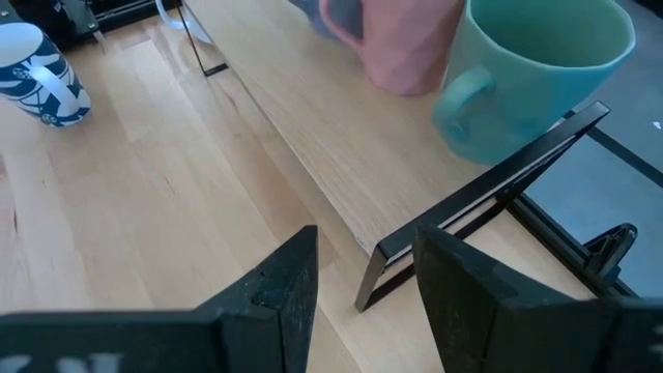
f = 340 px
[request] The surface at <397, 136> is it farther from camera than the surface at <615, 24>?
[reply] Yes.
[request] Is the distance from the camera to the surface at <48, 264> greater than the distance to the surface at <457, 198>?
[reply] Yes.
[request] Where along the depth axis is the surface at <567, 260>, counting from the camera in inches?
[reply] 14.2in.
[request] Seen from the camera, which is farther off, the surface at <373, 128> or the surface at <637, 75>?
[reply] The surface at <637, 75>.
[request] What's the 3D distance the surface at <397, 136> to the surface at <48, 264> in inches?
[reply] 15.3in.
